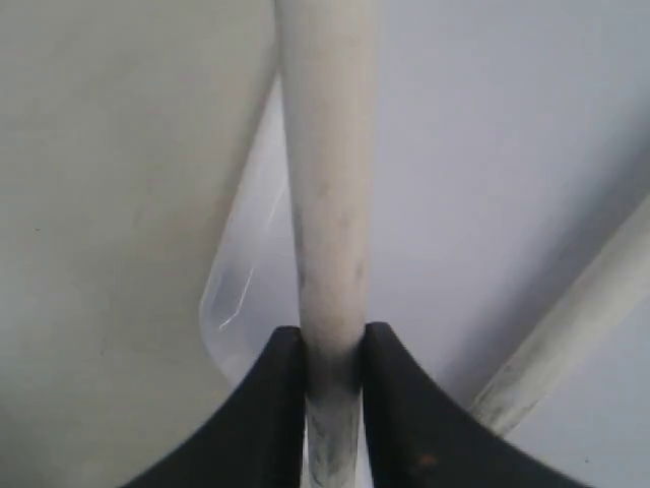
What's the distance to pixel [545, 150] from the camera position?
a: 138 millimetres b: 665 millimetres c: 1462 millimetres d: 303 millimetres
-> a
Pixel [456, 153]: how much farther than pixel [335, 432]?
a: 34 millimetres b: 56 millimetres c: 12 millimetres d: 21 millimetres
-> a
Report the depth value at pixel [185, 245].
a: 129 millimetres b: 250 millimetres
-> b
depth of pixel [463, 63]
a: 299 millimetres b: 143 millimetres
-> b
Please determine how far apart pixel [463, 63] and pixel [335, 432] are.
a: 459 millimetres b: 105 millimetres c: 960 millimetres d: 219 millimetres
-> b
